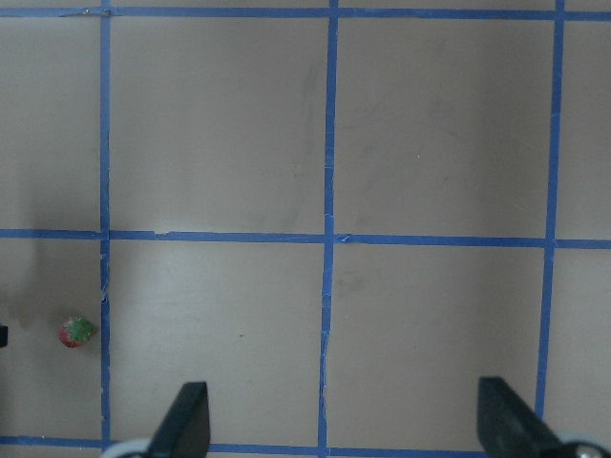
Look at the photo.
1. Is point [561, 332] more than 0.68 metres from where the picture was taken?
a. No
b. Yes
a
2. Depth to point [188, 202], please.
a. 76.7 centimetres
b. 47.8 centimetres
b
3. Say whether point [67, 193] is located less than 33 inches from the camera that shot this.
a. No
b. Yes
b
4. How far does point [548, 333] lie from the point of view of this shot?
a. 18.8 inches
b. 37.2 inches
a
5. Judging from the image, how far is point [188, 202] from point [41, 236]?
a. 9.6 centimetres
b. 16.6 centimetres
b
